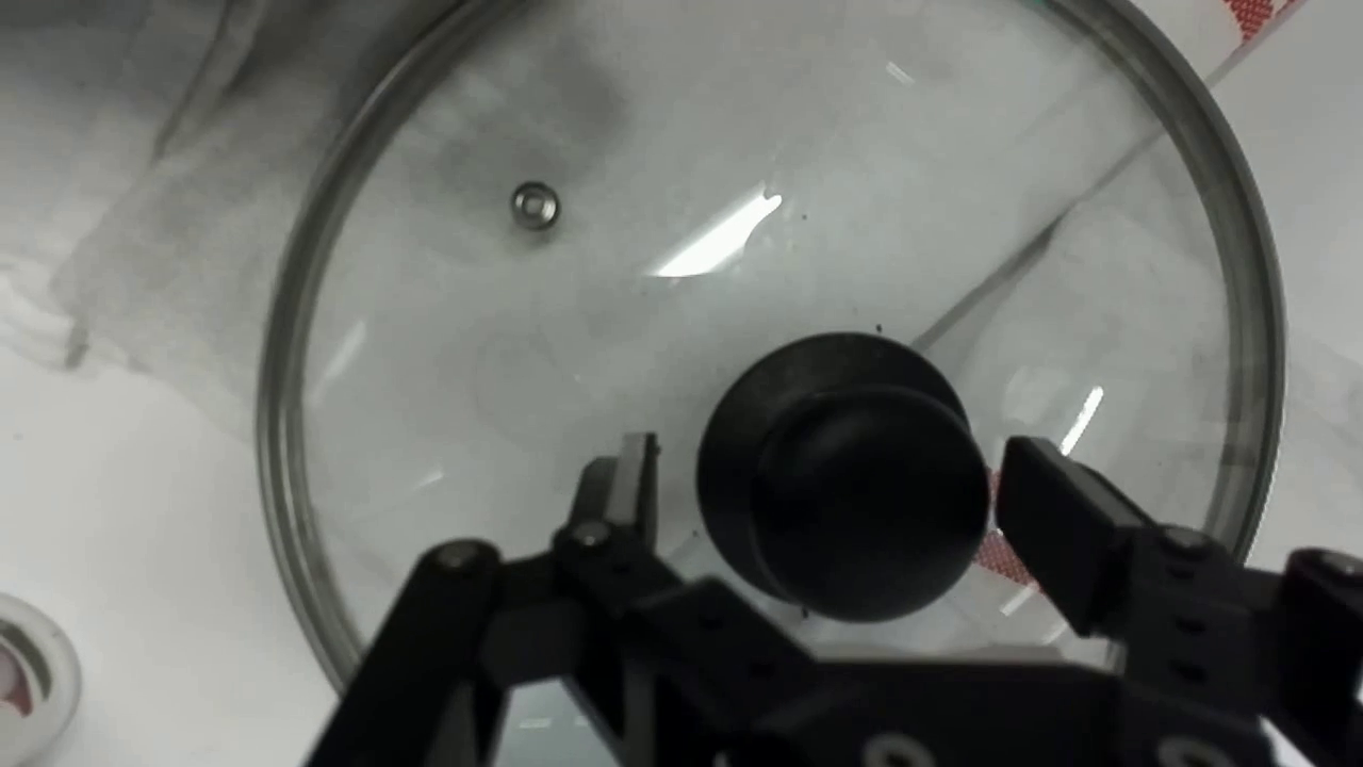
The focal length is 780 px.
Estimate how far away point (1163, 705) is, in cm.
7.6
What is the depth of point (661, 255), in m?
0.195
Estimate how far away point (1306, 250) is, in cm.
22.0
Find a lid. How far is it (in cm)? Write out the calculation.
Location: (645, 190)
Opposite edges: (269, 344), (1280, 314)
Span in pixels = √((1280 - 269)² + (344 - 314)²) = 1011 px
True span ≈ 25.5 cm
Depth = focal length · true span / span in pixels = 780 · 25.5 / 1011 = 19.7 cm
